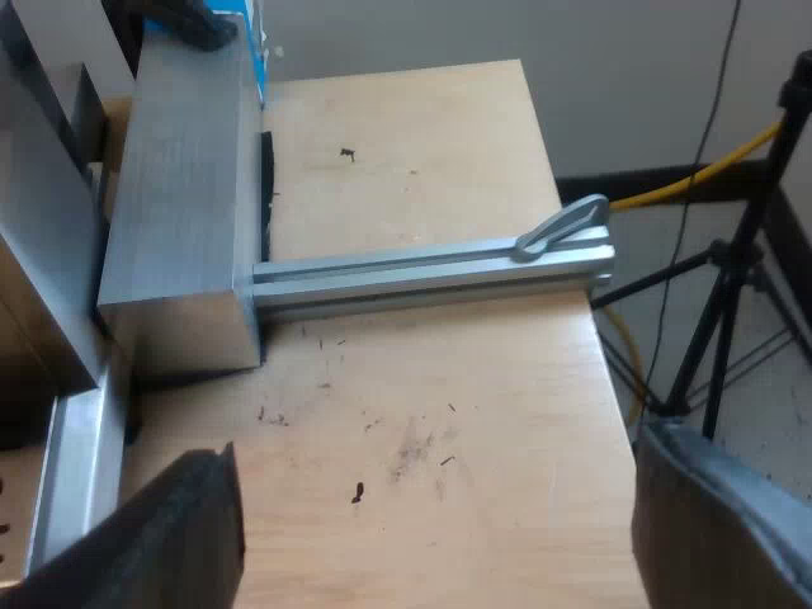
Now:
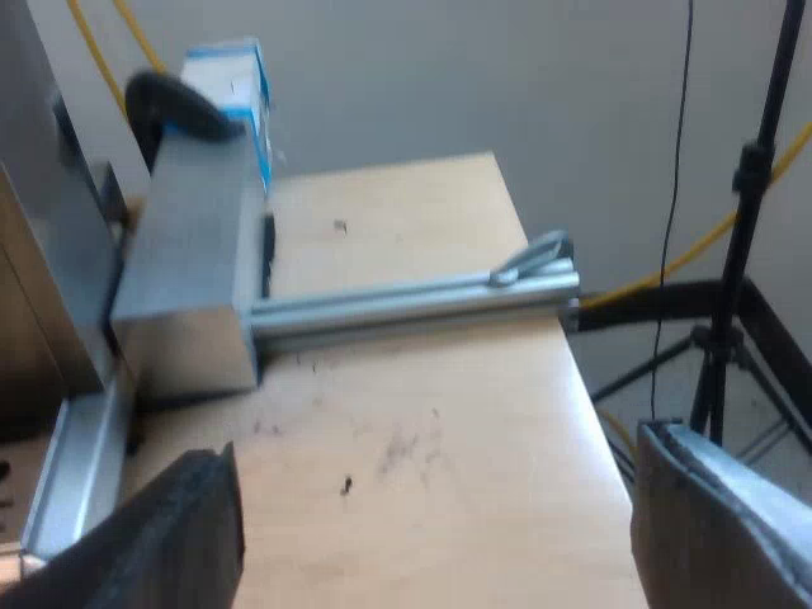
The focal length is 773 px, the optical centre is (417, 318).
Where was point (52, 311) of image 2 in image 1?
[32, 316]
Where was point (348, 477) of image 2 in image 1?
[359, 481]
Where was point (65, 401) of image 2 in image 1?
[55, 403]
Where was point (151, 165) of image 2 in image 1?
[132, 67]
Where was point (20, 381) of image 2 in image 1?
[3, 378]
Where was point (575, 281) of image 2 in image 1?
[608, 254]
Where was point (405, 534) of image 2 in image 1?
[418, 554]
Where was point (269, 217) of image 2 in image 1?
[266, 135]
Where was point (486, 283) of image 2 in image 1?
[511, 253]
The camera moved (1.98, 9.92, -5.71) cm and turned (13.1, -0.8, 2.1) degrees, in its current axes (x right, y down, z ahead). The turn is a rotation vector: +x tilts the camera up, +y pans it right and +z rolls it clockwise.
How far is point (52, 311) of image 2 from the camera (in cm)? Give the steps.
In image 1: (32, 316)
Lens distortion: small
Corrected for the turn = (32, 316) rotated by (-13.1, 0.8, -2.1) degrees = (38, 510)
Disparity in y = 510 - 311 = 199 px
Pixels from centre = 510 - 318 = 192 px
Depth = (focal length × move down - pixels from centre × move ahead) / disparity = (773 × 9.92 - 192 × (-5.71)) / 199 = (7668.16 - (-1096.32)) / 199 = 8764.48 / 199 = 44.0 cm
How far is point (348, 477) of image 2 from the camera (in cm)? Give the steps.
In image 1: (359, 481)
Lens distortion: small
Corrected for the turn = (359, 481) rotated by (-13.1, 0.8, -2.1) degrees = (376, 680)
Disparity in y = 680 - 477 = 203 px
Pixels from centre = 680 - 318 = 362 px
Depth = (focal length × move down - pixels from centre × move ahead) / disparity = (773 × 9.92 - 362 × (-5.71)) / 203 = (7668.16 - (-2067.02)) / 203 = 9735.18 / 203 = 48.0 cm
